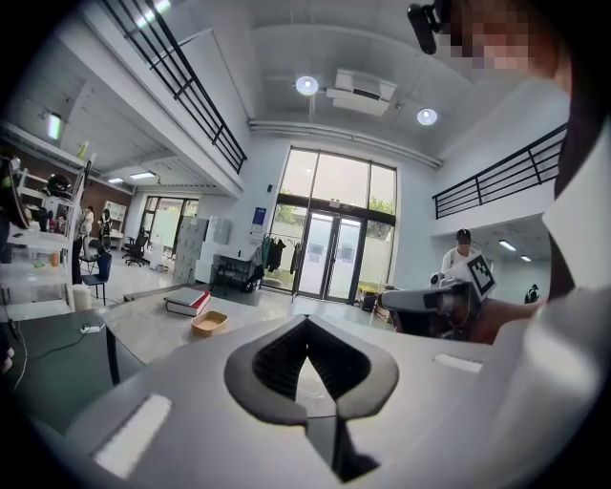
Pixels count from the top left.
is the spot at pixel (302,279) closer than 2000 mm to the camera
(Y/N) N.
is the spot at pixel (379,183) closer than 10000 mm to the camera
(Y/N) Y.
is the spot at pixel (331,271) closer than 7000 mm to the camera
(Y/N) Y.
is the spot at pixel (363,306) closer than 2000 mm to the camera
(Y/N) N.
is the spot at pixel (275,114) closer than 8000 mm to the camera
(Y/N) Y.
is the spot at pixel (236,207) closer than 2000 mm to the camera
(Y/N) N.
